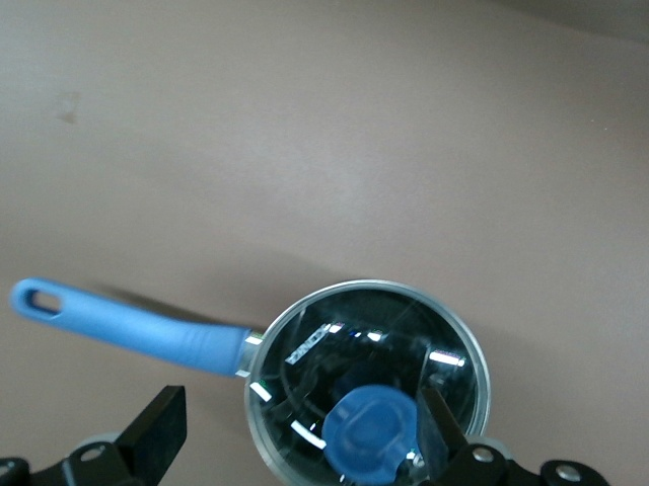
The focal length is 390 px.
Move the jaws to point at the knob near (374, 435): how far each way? right 2 inches, down 2 inches
